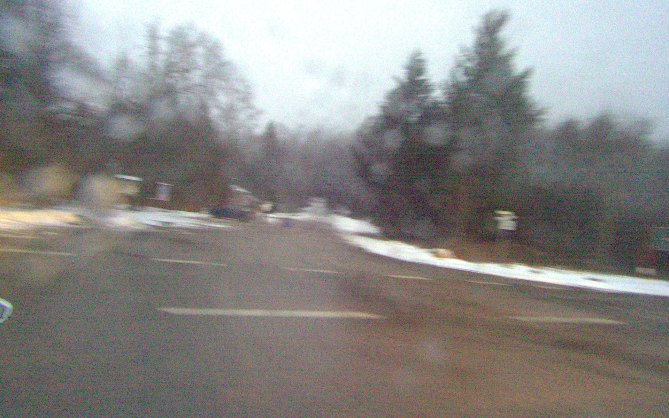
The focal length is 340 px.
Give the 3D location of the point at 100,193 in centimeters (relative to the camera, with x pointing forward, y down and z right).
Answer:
(2125, -151, -1458)

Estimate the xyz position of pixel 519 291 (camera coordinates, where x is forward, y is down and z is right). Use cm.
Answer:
(1000, 206, 534)

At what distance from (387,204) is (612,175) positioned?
17.0 meters

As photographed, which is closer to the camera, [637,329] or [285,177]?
[637,329]

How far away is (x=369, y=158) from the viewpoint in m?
35.2

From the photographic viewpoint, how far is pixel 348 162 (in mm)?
33879

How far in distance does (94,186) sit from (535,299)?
24.1 metres

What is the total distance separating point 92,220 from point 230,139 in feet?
71.2

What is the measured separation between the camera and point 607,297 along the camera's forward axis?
11.1 meters

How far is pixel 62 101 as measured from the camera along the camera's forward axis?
51.0 feet

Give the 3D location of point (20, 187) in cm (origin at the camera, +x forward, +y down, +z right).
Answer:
(1633, -143, -1500)

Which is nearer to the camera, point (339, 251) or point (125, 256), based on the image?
point (125, 256)

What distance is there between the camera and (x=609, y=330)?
21.7 feet

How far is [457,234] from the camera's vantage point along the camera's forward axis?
23273 millimetres

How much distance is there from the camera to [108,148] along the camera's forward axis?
20.2 m

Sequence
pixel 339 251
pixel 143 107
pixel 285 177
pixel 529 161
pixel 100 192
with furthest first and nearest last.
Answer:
pixel 285 177, pixel 529 161, pixel 143 107, pixel 100 192, pixel 339 251

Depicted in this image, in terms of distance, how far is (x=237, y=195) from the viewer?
112 feet

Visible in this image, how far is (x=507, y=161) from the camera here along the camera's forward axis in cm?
3171

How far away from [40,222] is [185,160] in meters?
18.2

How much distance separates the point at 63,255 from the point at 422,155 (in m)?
31.3

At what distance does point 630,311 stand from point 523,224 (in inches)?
1003

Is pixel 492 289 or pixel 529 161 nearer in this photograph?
pixel 492 289

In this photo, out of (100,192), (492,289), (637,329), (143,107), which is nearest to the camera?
(637,329)
